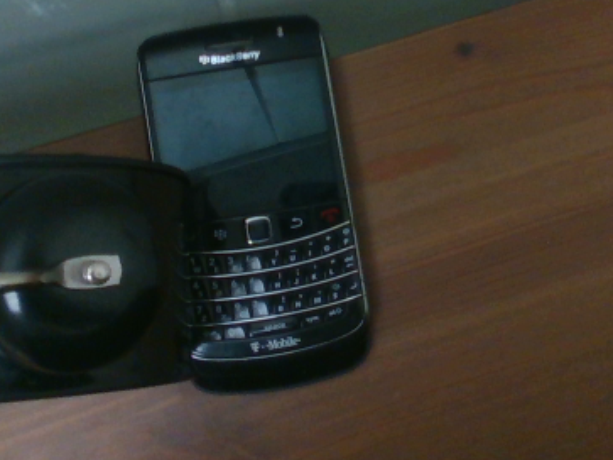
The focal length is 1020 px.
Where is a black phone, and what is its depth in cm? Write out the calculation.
Location: (238, 102)
Edges: (225, 25), (286, 385)
Span in pixels = sqrt((286 - 225)^2 + (385 - 25)^2) = 365 px
Actual span ≈ 11.2 cm
Distance from the camera = focal length * actual span / span in pixels = 1020 * 11.2 / 365 = 31.3 cm
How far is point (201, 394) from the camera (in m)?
0.320
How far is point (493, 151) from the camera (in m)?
0.334
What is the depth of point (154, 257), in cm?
22.4
